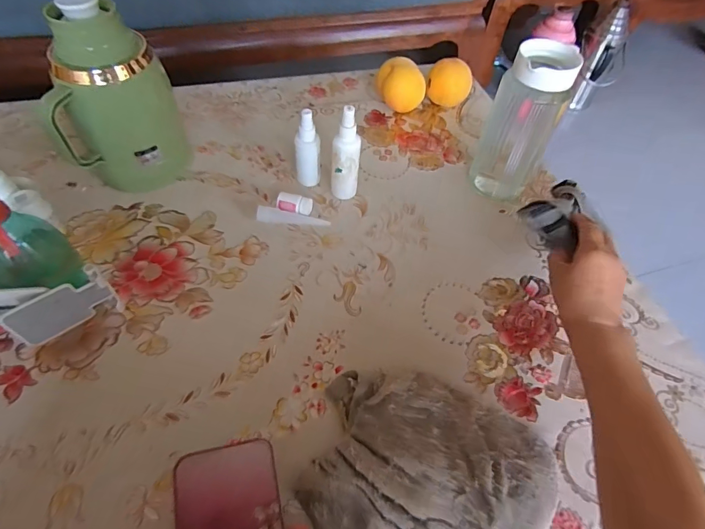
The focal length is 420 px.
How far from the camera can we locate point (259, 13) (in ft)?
4.426

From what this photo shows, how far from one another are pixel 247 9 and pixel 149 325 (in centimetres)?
125.3

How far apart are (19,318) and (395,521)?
411 mm

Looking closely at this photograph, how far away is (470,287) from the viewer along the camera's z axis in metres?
0.531

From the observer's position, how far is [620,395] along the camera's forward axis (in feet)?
1.113

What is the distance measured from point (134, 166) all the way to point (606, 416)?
0.619 meters

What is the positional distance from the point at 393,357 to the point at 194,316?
23.5cm

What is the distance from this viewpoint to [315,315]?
0.493m

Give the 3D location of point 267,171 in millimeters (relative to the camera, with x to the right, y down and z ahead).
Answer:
(-130, -144, 638)

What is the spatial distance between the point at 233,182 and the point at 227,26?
0.843 meters

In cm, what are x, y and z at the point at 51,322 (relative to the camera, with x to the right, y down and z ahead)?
(-32.1, 6.1, 44.9)

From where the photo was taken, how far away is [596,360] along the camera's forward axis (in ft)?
1.203

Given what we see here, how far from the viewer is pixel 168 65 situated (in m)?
1.166

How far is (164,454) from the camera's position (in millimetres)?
398

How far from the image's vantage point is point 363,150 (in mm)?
681

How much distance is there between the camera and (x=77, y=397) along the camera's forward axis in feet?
1.389

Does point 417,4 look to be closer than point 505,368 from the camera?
No

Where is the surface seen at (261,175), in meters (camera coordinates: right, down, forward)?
(-0.137, -0.135, 0.630)

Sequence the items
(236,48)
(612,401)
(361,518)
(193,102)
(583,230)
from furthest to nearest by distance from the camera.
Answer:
1. (236,48)
2. (193,102)
3. (583,230)
4. (361,518)
5. (612,401)

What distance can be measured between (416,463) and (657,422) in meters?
0.198

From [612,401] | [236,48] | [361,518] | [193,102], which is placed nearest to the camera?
[612,401]

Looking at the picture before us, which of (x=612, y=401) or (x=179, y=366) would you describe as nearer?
(x=612, y=401)

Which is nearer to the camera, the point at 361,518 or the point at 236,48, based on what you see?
the point at 361,518
